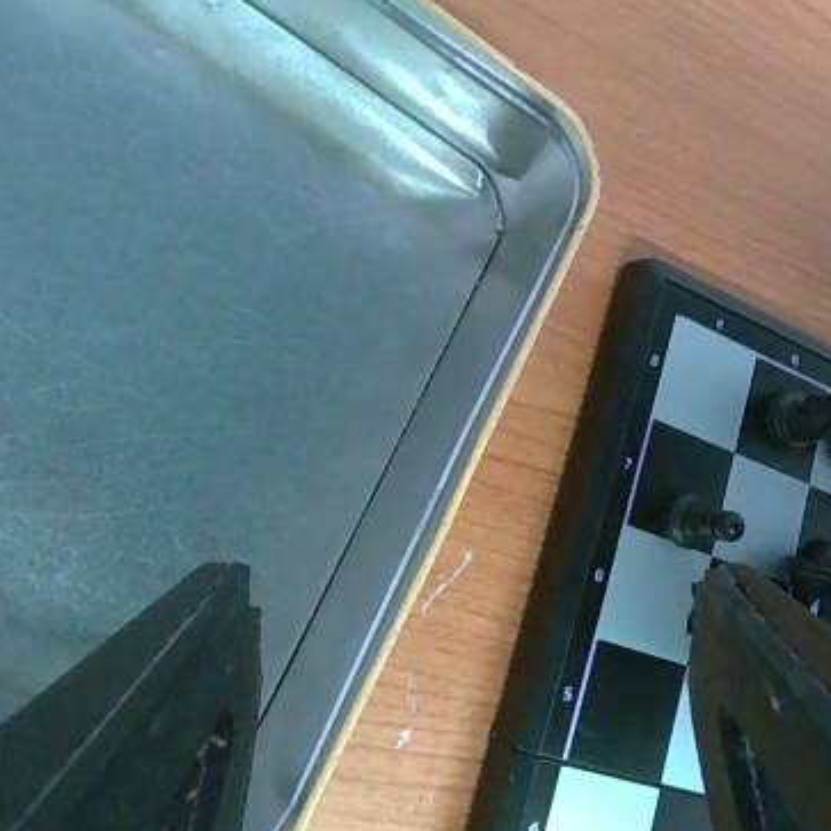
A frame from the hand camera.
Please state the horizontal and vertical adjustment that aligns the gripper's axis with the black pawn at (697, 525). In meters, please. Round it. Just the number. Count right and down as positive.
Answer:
(0.06, 0.09)
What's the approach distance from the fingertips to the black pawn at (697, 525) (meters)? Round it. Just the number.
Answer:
0.13
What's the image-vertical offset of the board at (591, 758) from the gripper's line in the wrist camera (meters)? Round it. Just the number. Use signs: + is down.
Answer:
0.14
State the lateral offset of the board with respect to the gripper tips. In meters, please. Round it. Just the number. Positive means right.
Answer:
0.03
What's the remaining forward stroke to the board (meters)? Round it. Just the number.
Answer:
0.09
